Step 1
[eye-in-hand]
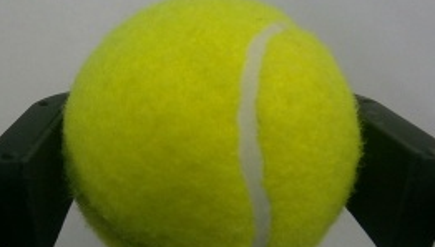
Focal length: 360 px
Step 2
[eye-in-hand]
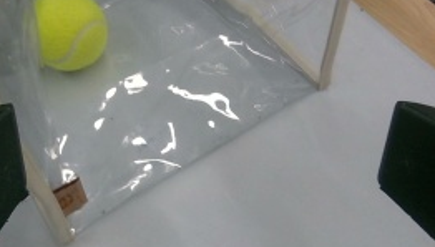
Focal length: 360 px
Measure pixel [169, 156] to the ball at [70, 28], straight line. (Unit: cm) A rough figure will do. Roughly 13 centimeters
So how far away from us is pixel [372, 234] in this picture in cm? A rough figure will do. Roughly 26 centimeters
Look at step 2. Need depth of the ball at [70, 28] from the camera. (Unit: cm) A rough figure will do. Roughly 27 centimeters
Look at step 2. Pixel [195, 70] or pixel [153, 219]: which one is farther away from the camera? Pixel [195, 70]
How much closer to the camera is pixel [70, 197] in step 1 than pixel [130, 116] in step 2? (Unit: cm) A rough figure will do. 20 centimeters
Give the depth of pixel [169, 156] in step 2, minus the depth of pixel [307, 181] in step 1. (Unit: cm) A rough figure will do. 21 centimeters
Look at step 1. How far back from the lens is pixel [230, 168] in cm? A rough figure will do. Roughly 6 centimeters
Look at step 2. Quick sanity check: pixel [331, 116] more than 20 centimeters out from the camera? Yes
